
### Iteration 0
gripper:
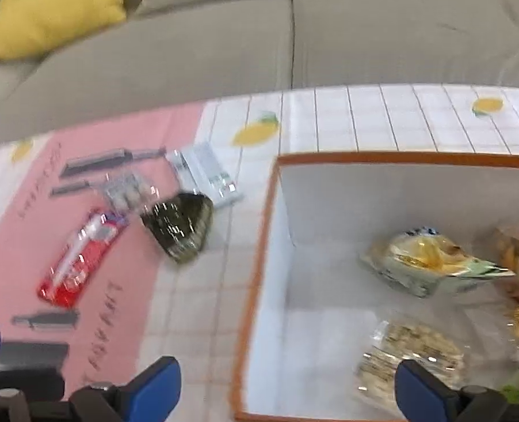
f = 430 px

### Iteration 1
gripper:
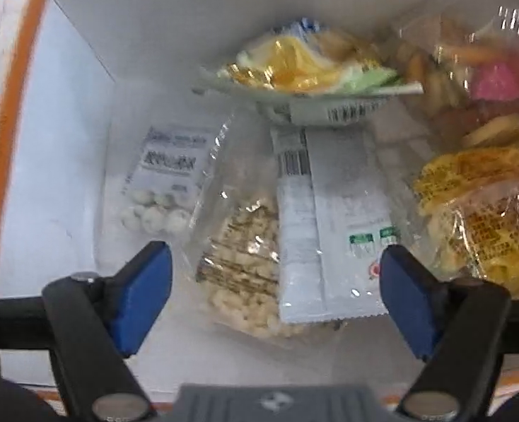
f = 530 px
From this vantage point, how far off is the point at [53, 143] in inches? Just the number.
10.5
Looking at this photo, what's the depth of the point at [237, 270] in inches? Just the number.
10.8
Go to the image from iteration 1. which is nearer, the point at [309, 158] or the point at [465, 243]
point at [465, 243]
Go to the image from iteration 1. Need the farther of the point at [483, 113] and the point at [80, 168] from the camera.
point at [80, 168]
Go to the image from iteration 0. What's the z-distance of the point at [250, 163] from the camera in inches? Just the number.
20.8
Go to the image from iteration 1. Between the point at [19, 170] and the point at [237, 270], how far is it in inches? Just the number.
4.7
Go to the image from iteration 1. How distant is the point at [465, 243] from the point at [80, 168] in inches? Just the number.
8.4
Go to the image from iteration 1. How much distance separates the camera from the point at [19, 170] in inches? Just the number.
9.2
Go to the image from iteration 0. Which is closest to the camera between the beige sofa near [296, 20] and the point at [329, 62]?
point at [329, 62]
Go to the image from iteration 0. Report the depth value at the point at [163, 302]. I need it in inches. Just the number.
16.0
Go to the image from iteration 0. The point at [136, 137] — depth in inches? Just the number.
24.6
